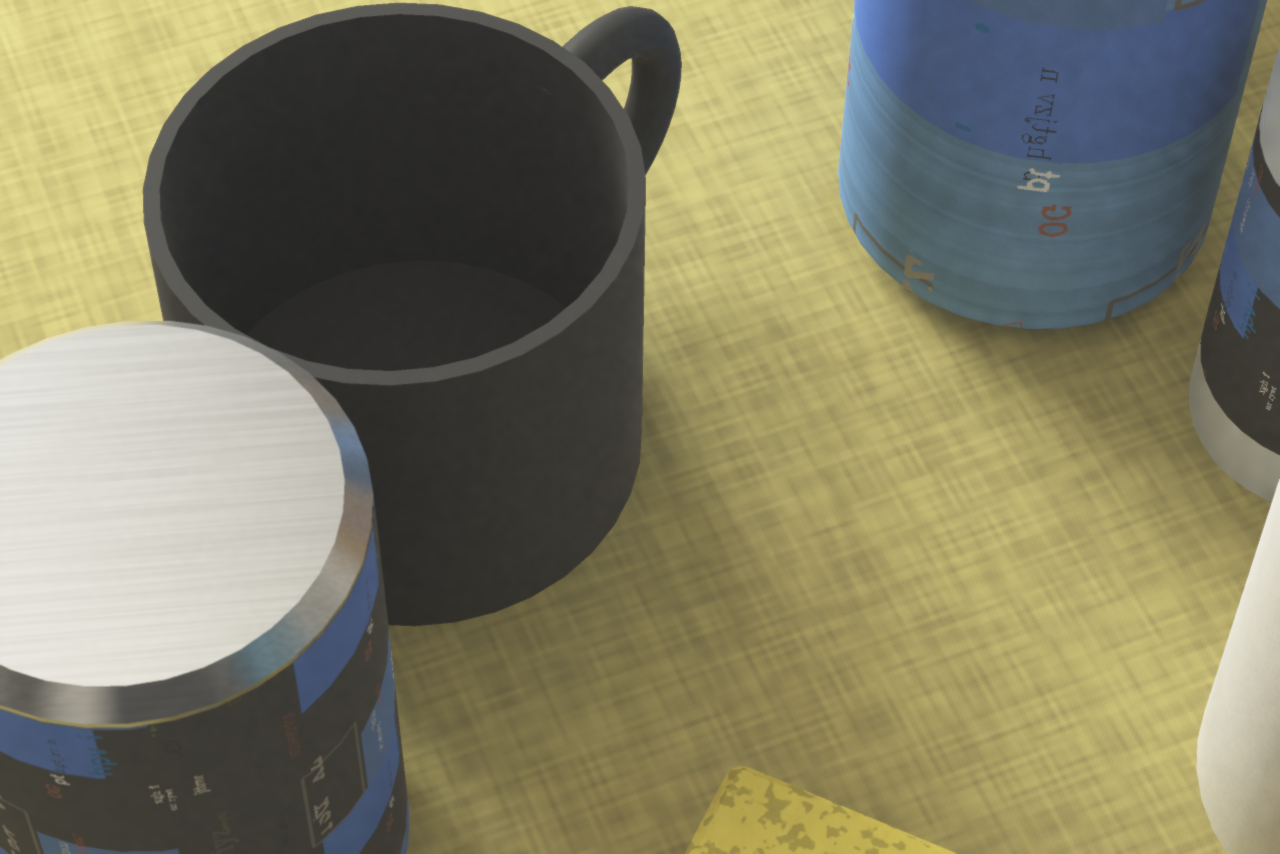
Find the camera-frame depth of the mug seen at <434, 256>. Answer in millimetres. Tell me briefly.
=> The depth is 604 mm.
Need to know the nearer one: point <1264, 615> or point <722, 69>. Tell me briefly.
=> Point <1264, 615>, I think.
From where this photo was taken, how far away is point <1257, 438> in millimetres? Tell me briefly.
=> Looks like 566 mm.
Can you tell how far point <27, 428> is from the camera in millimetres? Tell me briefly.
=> Around 449 mm.
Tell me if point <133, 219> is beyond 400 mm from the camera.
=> Yes.
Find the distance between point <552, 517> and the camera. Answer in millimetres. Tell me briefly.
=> It's 546 mm away.
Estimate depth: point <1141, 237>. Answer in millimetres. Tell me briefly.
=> It's roughly 577 mm from the lens.
